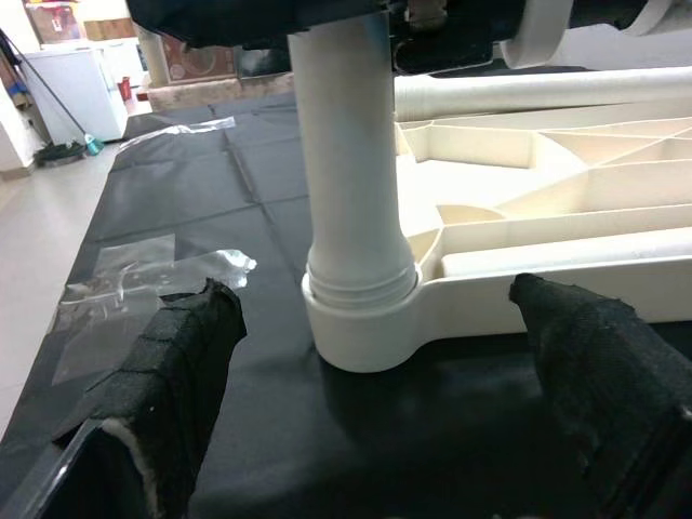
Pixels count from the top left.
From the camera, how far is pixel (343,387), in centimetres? About 19.8 centimetres from the camera.
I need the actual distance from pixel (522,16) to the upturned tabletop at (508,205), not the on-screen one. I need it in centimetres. Roughly 14.6 centimetres.
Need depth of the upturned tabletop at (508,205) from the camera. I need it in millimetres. About 249 millimetres from the camera.
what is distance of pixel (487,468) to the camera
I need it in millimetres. Depth: 165 millimetres.
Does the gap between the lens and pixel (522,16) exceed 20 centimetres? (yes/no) no
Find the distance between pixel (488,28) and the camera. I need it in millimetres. Looks like 118 millimetres.
